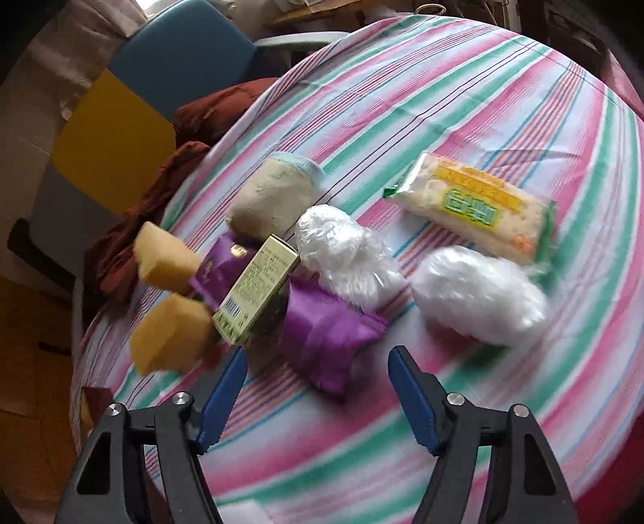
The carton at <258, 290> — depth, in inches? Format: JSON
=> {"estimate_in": 5.9}
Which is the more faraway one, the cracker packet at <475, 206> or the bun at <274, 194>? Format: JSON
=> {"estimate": "bun"}
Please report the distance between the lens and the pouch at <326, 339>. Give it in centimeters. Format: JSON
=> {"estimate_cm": 11.5}
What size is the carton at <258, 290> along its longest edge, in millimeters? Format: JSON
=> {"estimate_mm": 74}
